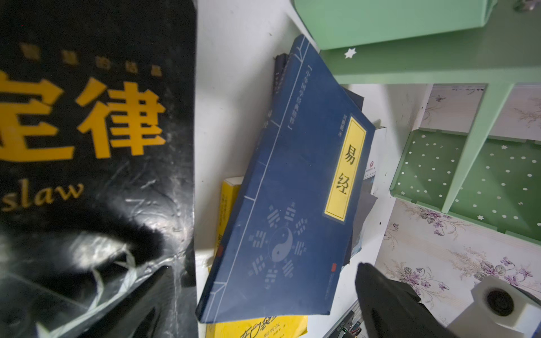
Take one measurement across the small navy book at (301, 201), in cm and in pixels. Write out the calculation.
Actual size ≈ 18.4 cm
Edge pixels: (260, 317), (342, 88)
Size in pixels = √((342 − 260)² + (317 − 88)²) = 243 px
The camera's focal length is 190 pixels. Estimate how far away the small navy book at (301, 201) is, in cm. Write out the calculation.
Distance from the camera = focal length × actual size ÷ size in pixels = 190 × 18.4 ÷ 243 = 14.4 cm
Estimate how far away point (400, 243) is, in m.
0.707
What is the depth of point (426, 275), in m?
0.652
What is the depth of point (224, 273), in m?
0.114
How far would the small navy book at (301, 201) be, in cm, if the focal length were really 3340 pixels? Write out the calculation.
Distance from the camera = focal length × actual size ÷ size in pixels = 3340 × 18.4 ÷ 243 = 252.9 cm
